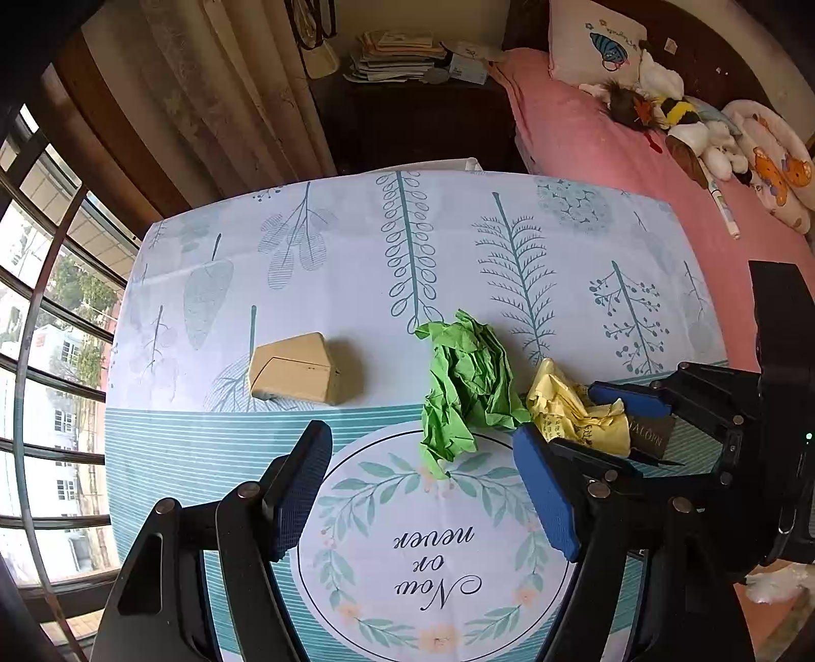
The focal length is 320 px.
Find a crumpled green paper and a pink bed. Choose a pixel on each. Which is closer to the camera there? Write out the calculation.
Crumpled green paper: at (468, 382), depth ~ 20.7 cm
Pink bed: at (611, 153), depth ~ 54.0 cm
Compare the depths: 20.7 < 54.0
Closer: crumpled green paper
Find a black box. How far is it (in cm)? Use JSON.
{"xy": [652, 433], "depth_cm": 19.9}
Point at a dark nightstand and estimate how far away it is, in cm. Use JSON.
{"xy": [417, 112], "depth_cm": 80.4}
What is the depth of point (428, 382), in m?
0.26
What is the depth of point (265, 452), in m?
0.24
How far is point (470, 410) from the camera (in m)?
0.21
